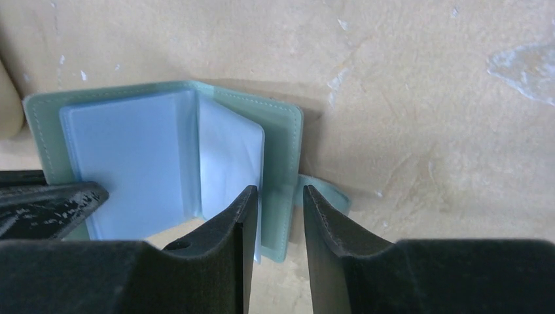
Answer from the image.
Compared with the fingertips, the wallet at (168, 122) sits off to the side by 6.3 cm left.
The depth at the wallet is 16.1 cm.
